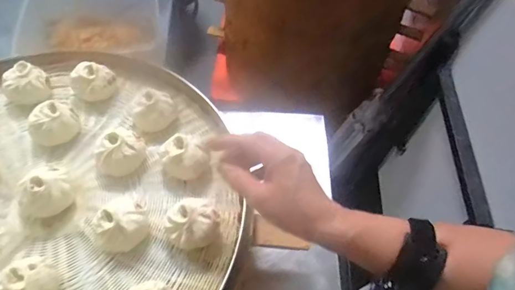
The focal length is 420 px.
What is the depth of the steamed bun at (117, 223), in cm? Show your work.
Endpoints: (121, 196), (121, 252)
Real span ≈ 6.5 cm
Apparent span = 252 − 196 = 56 px
Depth = focal length × real span ÷ apparent span = 420 × 6.5 ÷ 56 = 48.8 cm
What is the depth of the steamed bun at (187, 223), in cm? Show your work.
Endpoints: (163, 223), (219, 223)
Real span ≈ 6.4 cm
Apparent span = 219 − 163 = 56 px
Depth = focal length × real span ÷ apparent span = 420 × 6.4 ÷ 56 = 48.0 cm
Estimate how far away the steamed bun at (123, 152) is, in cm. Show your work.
Endpoints: (94, 152), (146, 152)
Real span ≈ 6.5 cm
Apparent span = 146 − 94 = 52 px
Depth = focal length × real span ÷ apparent span = 420 × 6.5 ÷ 52 = 52.5 cm
